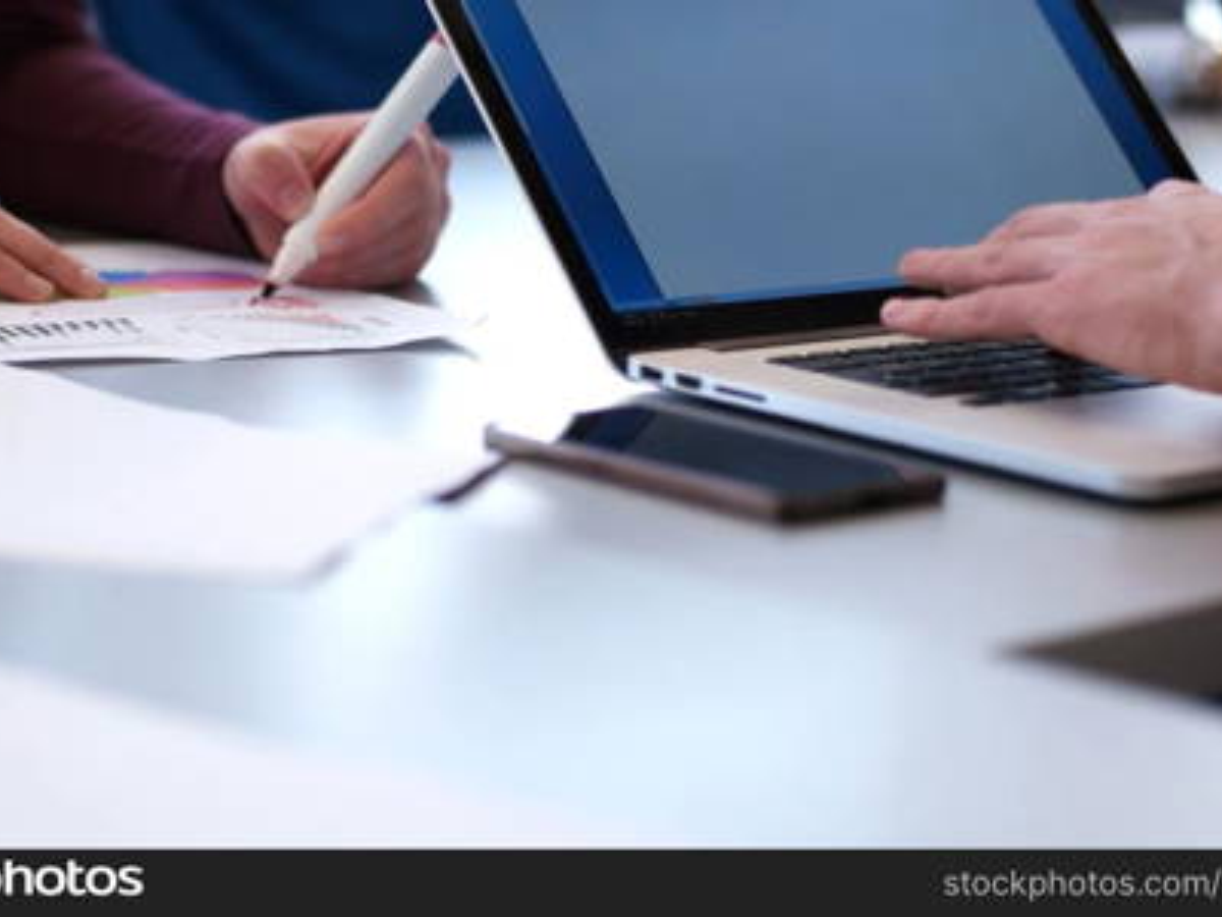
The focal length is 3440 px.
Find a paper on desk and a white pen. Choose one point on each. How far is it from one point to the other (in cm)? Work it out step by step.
Paper on desk: pixel (178, 316), depth ≈ 133.2 cm
White pen: pixel (368, 157), depth ≈ 141.2 cm
Offset in the image plane ≈ 9.7 cm
Depth offset = 141.2 − 133.2 = 8.0 cm
Distance = √(offset in the image plane² + depth offset²) = √(9.7² + 8.0²) = 12.6 cm
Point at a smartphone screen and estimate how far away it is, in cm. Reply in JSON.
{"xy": [728, 453], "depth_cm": 104.8}
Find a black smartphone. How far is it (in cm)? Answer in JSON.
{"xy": [722, 463], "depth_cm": 103.6}
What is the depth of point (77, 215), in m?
1.64
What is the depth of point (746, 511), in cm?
100.1
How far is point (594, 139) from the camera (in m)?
1.23
